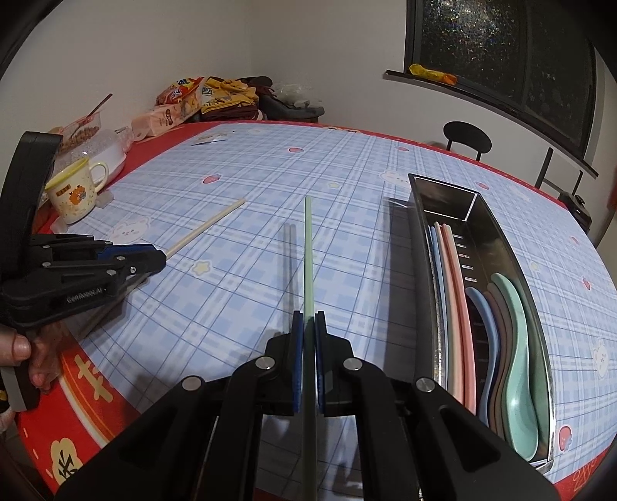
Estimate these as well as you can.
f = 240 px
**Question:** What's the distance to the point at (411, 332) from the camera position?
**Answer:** 148 mm

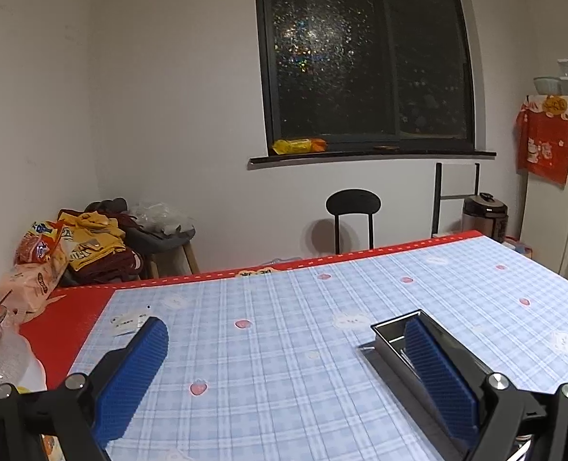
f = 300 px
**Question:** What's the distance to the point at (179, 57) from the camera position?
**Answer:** 1146 mm

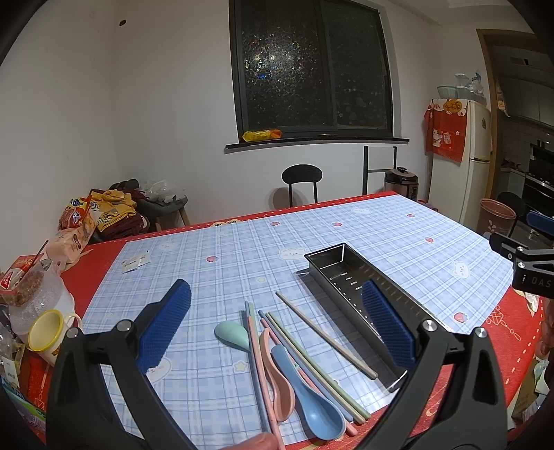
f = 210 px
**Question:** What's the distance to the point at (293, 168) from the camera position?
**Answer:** 1268 mm

